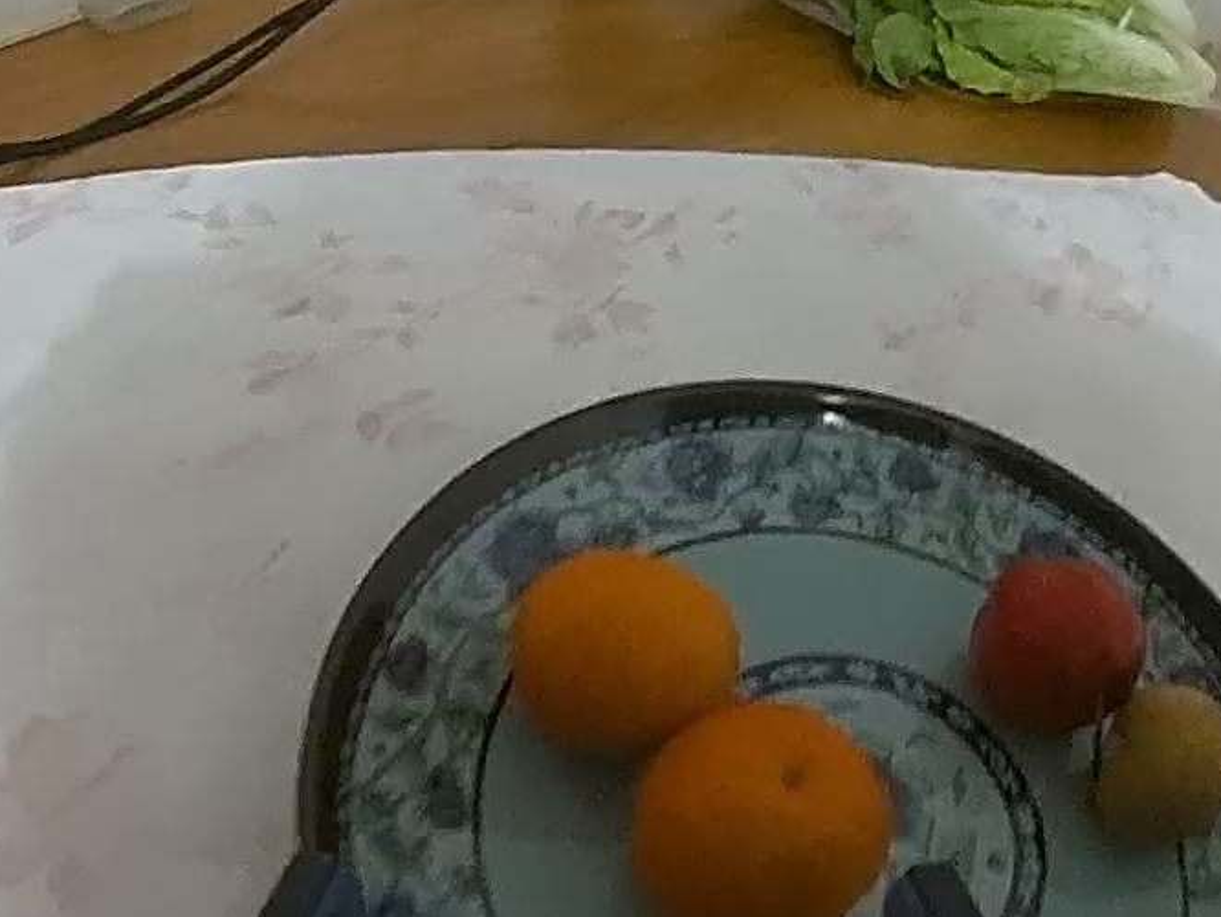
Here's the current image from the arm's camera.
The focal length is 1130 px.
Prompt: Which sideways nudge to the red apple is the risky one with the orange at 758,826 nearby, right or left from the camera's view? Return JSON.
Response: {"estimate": "left"}

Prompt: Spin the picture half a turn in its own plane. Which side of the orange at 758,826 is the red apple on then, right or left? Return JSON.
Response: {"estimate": "left"}

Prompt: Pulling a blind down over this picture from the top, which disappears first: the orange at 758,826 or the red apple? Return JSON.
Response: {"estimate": "the red apple"}

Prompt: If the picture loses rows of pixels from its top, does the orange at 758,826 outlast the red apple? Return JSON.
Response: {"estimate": "yes"}

